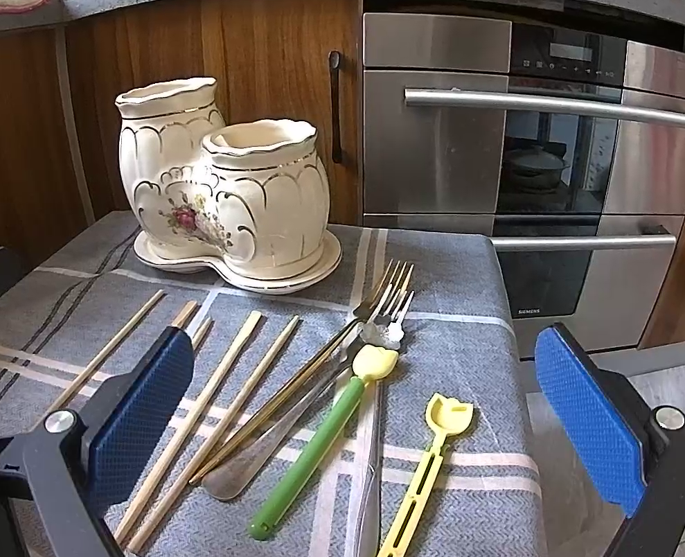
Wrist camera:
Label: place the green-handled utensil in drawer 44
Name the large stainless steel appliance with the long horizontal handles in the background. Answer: It is a built-in oven.
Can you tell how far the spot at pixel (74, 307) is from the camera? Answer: 30.4 cm.
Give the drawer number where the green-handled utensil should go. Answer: Drawer 44
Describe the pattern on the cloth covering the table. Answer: The cloth is grey-blue with pale and dark stripes crossing it.
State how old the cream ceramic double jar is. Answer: I can't tell its age from the photo.
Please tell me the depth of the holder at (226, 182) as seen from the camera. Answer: 26.6 cm.
